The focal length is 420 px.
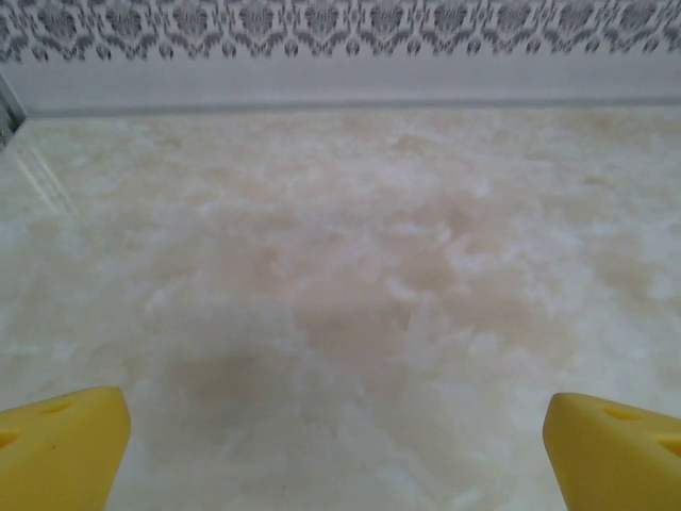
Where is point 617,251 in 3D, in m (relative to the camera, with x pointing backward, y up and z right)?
(-0.294, 0.005, 0.202)

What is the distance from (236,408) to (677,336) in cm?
26.3

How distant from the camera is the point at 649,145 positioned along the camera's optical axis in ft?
1.232

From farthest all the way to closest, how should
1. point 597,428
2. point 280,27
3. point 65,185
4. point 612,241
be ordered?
point 280,27 → point 65,185 → point 612,241 → point 597,428

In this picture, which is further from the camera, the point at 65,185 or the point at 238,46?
the point at 238,46

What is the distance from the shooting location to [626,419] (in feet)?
0.251

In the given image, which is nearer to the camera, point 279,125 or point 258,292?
point 258,292

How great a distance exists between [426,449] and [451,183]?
0.692 ft

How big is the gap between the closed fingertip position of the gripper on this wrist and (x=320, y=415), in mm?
136

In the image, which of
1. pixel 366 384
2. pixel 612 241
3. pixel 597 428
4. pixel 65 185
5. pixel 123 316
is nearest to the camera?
pixel 597 428

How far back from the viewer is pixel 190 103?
0.429m

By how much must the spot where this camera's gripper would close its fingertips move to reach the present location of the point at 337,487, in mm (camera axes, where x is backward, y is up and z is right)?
(-105, -75, 1)

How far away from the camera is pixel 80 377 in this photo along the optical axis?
23.3cm

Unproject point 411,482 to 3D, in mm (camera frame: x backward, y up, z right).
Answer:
(-200, -108, 37)

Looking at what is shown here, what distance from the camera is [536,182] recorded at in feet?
1.122

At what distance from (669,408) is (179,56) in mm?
467

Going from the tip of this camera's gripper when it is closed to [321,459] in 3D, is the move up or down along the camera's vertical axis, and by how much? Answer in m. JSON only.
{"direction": "down", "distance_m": 0.065}

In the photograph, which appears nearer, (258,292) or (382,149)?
(258,292)

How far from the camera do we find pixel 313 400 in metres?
0.225

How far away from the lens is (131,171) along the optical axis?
35.0cm

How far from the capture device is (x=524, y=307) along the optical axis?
26.4cm

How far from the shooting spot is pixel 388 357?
242mm

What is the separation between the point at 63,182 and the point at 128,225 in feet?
0.280

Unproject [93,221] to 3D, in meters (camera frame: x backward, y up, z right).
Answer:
(-0.312, 0.028, -0.181)

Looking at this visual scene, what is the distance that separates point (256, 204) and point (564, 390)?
239 millimetres

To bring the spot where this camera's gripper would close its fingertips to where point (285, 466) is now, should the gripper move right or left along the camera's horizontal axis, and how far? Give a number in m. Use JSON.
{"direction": "left", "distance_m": 0.024}

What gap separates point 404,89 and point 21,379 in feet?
1.319
